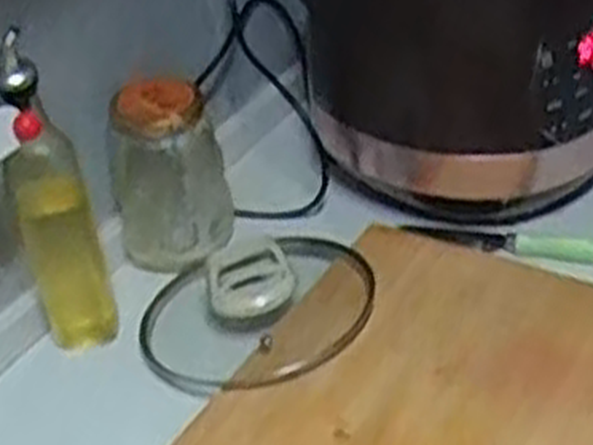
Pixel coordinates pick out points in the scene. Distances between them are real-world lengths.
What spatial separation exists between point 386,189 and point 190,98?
21.4 cm

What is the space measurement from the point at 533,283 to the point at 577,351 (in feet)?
0.321

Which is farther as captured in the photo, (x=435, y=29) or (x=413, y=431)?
(x=435, y=29)

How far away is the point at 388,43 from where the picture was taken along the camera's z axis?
102.0cm

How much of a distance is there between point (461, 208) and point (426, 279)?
0.100 metres

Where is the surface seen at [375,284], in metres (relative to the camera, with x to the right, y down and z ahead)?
(0.071, 0.056, 0.969)

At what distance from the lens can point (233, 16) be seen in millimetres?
1118

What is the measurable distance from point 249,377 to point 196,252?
0.184m

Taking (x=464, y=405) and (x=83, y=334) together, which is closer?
(x=464, y=405)

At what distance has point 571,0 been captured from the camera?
3.134 ft

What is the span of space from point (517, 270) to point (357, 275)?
0.477 ft

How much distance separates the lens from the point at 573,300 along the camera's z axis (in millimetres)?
932

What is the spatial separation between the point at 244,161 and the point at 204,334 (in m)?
0.274

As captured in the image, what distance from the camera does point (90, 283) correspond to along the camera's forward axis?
0.931m

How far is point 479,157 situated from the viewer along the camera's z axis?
3.213 ft

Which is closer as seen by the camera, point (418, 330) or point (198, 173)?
point (418, 330)

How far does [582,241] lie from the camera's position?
100.3 cm

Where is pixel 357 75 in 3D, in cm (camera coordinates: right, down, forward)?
(5.9, -14.0, 104.8)

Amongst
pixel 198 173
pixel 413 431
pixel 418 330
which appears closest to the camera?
pixel 413 431

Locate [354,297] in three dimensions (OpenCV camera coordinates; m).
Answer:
(0.052, 0.068, 0.975)

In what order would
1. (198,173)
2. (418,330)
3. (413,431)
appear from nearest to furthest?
(413,431)
(418,330)
(198,173)

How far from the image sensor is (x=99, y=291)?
3.073 feet

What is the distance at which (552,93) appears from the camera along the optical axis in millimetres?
963
